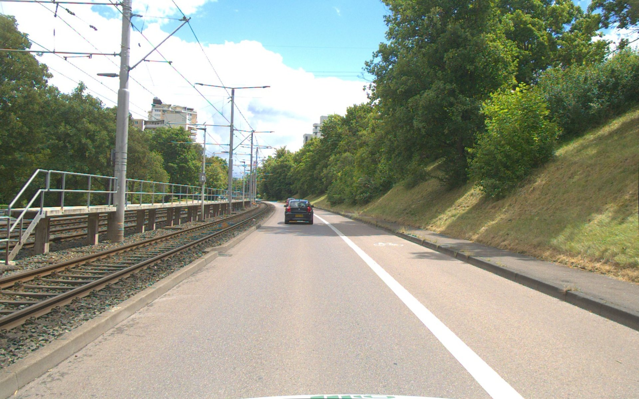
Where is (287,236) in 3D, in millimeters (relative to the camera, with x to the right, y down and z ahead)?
(-1501, 1554, 21699)

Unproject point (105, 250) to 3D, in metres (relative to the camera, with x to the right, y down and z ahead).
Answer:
(-6.16, 1.46, 15.08)

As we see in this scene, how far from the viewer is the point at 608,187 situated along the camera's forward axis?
14399 mm

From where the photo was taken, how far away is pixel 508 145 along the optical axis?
821 inches

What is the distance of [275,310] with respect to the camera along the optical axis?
736 centimetres

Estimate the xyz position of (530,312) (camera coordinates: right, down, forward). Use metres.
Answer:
(2.83, 1.52, 7.39)

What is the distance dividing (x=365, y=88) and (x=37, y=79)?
28.9 m

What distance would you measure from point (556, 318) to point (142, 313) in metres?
5.44

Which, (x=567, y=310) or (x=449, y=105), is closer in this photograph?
(x=567, y=310)

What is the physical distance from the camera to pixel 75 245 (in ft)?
53.7

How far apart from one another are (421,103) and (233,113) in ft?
81.3

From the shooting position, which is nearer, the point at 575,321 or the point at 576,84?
the point at 575,321

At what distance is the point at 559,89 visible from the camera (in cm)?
2725

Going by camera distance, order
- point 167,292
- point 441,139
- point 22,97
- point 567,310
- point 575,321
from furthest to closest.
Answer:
point 22,97 > point 441,139 > point 167,292 > point 567,310 > point 575,321

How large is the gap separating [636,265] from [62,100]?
44.7 meters

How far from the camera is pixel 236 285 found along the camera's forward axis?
953 cm

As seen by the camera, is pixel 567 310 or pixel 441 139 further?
pixel 441 139

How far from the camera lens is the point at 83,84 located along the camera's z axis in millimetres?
44370

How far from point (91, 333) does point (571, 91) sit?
27722mm

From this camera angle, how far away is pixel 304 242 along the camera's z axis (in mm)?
19272

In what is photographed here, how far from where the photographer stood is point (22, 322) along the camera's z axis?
254 inches

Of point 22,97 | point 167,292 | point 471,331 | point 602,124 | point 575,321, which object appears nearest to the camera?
point 471,331

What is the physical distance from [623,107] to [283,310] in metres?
25.0
